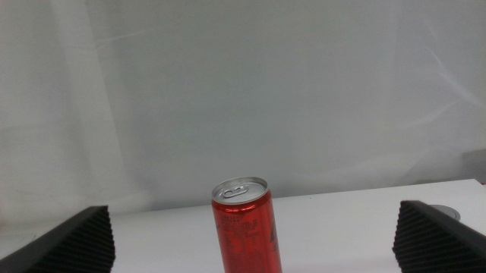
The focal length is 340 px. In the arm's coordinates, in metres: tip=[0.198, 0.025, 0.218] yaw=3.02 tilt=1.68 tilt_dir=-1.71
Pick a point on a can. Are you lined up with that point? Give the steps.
Can: at (241, 194)
Going straight down, the gripper lands: below the image
Offset right in the image ≈ -0.016 m
Offset up in the image ≈ 0.176 m
Image right, in the arm's axes = (cos(yaw), sin(yaw)) = (cos(3.02), sin(3.02)) = (-0.993, 0.121)
Image up, in the arm's axes = (-sin(yaw), cos(yaw)) = (-0.121, -0.993)
Move = offset right × image right + offset up × image up = -0.016 × (-0.993, 0.121) + 0.176 × (-0.121, -0.993) = (-0.005, -0.177) m
New position = tip + move = (0.198, 0.025) + (-0.005, -0.177) = (0.193, -0.152) m
Length of the move = √((-0.005)² + (-0.177)²) = 0.177 m
Lined up (within 0.02 m)? 0.177 ≥ 0.02, so no
